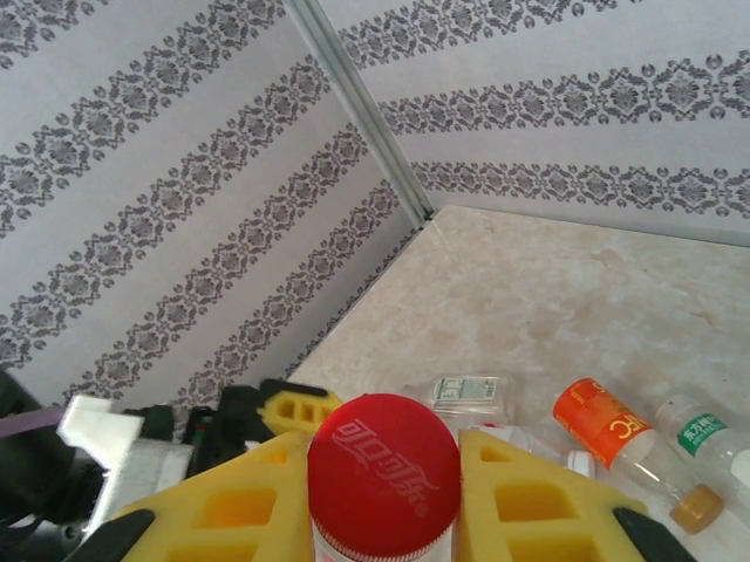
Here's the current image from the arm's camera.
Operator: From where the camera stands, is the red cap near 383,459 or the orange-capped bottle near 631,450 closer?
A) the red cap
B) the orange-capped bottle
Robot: A
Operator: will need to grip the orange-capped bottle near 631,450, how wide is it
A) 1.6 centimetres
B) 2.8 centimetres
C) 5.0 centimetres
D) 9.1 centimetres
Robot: C
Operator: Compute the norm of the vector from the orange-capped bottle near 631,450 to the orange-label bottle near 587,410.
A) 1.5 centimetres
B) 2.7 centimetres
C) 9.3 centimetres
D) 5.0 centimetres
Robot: D
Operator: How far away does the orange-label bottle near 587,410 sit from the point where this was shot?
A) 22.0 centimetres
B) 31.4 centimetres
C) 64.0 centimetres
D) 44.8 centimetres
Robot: D
